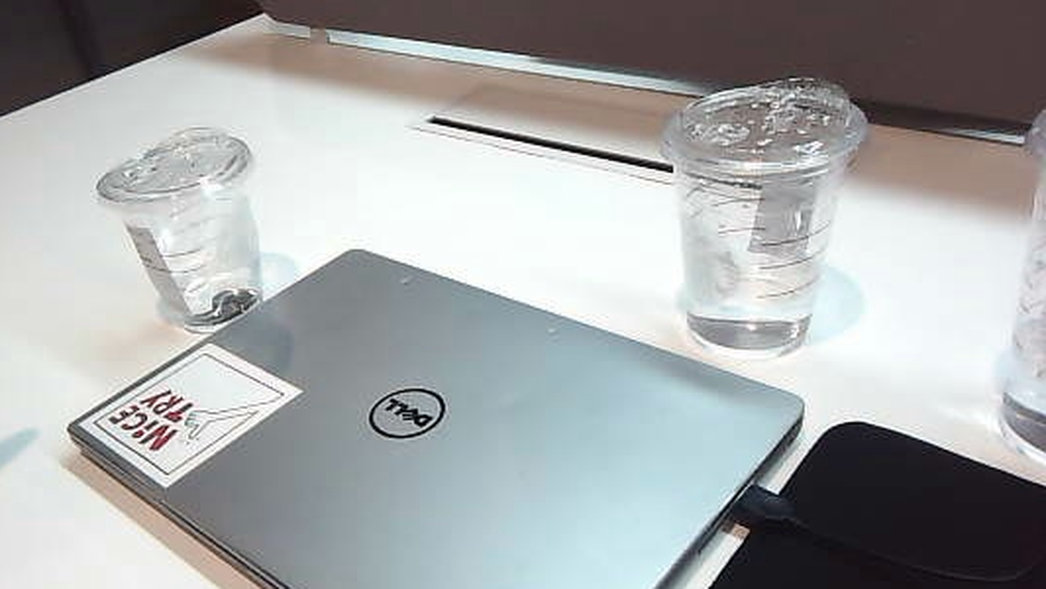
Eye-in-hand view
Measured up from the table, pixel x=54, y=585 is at zero inches.
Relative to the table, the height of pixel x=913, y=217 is zero inches.
